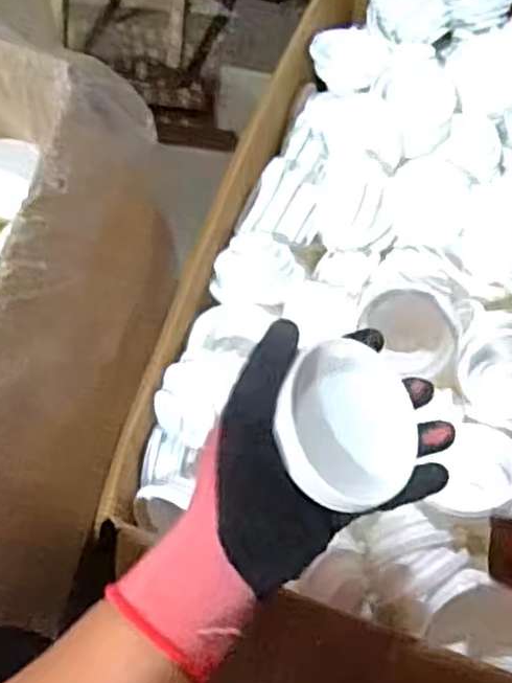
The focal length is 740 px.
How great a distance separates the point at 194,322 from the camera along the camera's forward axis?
62.3cm

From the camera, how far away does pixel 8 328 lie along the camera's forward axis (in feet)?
1.76

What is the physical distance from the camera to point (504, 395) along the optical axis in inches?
23.44

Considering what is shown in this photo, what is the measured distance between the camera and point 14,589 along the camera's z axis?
528 mm

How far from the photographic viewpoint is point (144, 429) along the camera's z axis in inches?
22.82

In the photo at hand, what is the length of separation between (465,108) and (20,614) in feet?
2.07

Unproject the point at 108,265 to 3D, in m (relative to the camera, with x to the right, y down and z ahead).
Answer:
(-0.120, -0.062, 0.601)

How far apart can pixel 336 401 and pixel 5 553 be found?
28.2 centimetres

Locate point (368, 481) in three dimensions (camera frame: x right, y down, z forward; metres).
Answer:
(0.059, 0.073, 0.385)

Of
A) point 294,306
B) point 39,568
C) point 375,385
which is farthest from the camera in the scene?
point 294,306

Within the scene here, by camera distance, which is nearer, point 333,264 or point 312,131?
point 333,264

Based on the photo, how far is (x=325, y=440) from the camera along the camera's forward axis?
0.38 meters

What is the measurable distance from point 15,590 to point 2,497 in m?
0.07

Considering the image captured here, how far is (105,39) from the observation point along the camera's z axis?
4.187 ft

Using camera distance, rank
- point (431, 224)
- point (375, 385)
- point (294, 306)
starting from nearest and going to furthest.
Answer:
1. point (375, 385)
2. point (294, 306)
3. point (431, 224)

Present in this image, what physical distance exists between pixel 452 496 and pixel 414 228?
0.26 metres

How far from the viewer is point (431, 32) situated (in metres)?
0.80

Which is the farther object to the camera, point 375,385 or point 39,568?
point 39,568

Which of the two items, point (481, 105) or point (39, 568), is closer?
point (39, 568)

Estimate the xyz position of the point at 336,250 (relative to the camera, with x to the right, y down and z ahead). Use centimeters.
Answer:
(7.6, -8.5, 69.4)

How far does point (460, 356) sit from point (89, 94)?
1.242 feet

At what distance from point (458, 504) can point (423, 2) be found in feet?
1.75

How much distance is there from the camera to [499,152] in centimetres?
75.4
